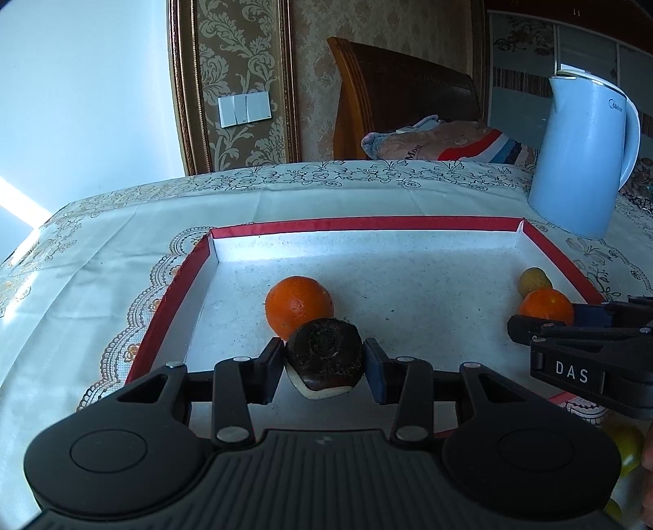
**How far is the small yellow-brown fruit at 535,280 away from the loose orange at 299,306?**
186 millimetres

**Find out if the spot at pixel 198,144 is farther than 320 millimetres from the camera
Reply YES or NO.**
YES

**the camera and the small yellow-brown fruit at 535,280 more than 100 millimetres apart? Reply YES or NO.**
YES

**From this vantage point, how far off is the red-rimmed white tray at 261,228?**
262 millimetres

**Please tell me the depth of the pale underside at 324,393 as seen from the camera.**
130 millimetres

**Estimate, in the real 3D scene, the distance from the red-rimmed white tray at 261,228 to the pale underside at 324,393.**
169 millimetres

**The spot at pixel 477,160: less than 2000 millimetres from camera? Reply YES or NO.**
YES

